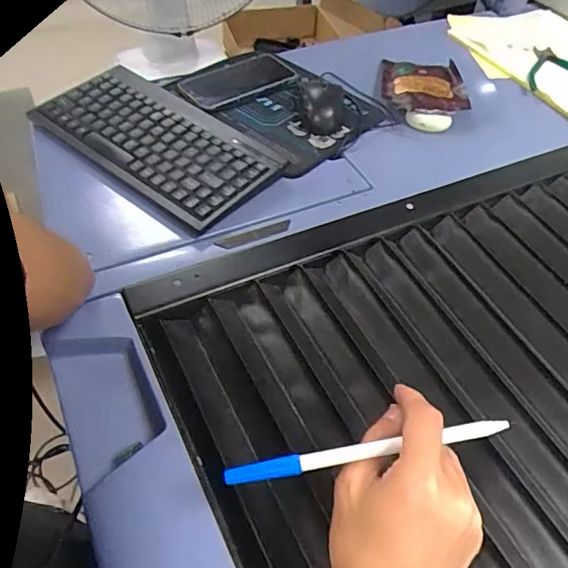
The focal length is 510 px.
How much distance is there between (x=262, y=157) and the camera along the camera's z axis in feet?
1.913

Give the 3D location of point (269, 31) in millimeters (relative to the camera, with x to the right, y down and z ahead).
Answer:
(-39, -685, 1384)

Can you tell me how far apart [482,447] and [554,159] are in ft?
1.452

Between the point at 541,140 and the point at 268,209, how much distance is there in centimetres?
40.4

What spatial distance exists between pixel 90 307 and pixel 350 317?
244 mm

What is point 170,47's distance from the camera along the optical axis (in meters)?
1.162

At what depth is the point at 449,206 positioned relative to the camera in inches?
23.38

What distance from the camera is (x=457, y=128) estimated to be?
72.9 cm

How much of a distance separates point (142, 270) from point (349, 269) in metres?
0.209

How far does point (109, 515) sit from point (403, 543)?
21.6cm

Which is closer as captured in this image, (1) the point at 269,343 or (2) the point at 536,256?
(1) the point at 269,343

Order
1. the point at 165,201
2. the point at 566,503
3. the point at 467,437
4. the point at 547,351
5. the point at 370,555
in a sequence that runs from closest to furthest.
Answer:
the point at 370,555 < the point at 467,437 < the point at 566,503 < the point at 547,351 < the point at 165,201

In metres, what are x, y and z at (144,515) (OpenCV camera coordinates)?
(-0.100, 0.165, 0.364)

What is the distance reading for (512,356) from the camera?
468mm

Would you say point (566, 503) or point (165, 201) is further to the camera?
point (165, 201)

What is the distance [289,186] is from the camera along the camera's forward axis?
0.590 m

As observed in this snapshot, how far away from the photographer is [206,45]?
4.282 ft

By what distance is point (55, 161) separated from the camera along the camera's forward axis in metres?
0.601

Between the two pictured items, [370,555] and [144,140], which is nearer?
[370,555]

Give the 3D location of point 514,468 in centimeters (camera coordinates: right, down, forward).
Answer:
(18.4, 14.7, 40.6)

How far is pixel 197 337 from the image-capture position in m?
0.476

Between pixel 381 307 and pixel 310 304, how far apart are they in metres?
0.071

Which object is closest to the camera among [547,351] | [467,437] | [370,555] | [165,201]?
[370,555]
